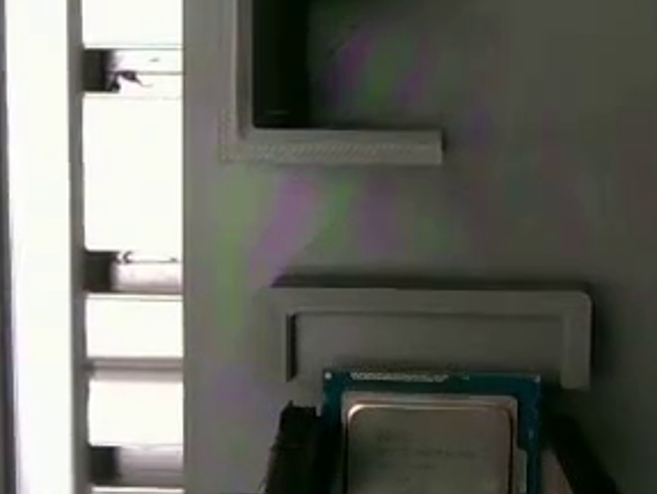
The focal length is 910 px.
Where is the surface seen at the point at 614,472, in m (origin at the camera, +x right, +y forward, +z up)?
(0.056, 0.176, -0.044)

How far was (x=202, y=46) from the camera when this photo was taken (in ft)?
0.557

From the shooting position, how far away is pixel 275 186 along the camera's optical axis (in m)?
0.172

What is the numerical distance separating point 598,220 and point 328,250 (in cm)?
5.1

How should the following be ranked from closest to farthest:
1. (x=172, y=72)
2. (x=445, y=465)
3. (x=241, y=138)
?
1. (x=241, y=138)
2. (x=445, y=465)
3. (x=172, y=72)

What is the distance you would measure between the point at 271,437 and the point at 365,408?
2.7 centimetres

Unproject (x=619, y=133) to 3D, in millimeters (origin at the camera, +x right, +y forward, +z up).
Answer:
(54, 165, 21)

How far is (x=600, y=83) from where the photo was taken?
0.164 m

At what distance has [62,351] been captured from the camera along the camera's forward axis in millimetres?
189

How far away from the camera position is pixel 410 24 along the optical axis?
0.542 ft

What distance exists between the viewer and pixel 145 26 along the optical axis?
177mm

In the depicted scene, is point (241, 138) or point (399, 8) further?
point (399, 8)

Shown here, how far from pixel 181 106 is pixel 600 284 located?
0.283ft

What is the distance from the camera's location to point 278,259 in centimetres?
17.4

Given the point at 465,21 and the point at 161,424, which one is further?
the point at 161,424

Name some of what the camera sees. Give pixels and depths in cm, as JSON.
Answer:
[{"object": "cpu", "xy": [424, 483], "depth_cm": 16.0}, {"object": "aluminium rails", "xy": [28, 53], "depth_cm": 18.0}]

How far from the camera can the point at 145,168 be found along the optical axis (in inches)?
7.13

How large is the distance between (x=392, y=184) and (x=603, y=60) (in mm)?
45
